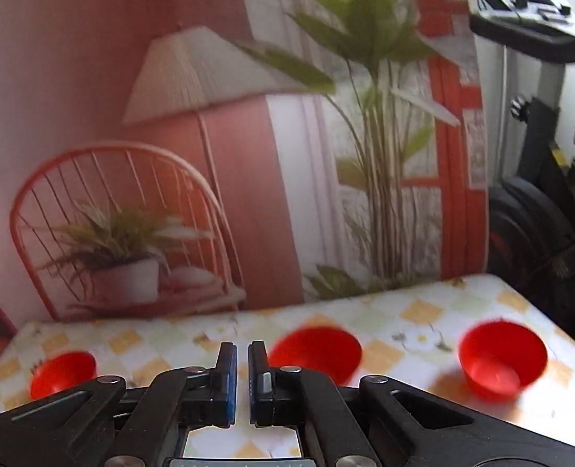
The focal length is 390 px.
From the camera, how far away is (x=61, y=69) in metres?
0.504

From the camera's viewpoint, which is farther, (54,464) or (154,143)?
(154,143)

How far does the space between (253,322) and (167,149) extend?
0.313 meters

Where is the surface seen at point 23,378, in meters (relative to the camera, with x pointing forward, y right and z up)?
(0.545, -0.461, -0.254)

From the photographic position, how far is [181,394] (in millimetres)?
85

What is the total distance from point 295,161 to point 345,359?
0.338 metres

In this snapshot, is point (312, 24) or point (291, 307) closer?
point (312, 24)

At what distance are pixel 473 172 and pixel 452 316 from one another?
29.8 cm

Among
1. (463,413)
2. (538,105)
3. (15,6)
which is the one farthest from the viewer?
(538,105)

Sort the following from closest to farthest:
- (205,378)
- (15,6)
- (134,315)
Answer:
(205,378)
(15,6)
(134,315)

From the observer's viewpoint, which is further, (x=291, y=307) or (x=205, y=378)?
(x=291, y=307)

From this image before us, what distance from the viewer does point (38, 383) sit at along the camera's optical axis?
475 mm

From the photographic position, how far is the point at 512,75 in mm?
928

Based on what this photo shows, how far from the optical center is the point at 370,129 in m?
0.646

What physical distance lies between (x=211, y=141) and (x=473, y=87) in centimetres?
47.6

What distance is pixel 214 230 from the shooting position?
70.2cm

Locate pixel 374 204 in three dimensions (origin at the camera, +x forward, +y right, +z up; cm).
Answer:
(70.8, 15.9, 5.4)

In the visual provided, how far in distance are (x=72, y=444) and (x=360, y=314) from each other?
566 mm

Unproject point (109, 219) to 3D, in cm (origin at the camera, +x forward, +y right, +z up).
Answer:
(65.1, -31.6, 2.9)

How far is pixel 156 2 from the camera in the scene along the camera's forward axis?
1.611 ft

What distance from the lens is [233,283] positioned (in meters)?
0.762

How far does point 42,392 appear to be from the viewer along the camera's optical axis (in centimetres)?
47.2

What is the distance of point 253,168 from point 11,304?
601 millimetres
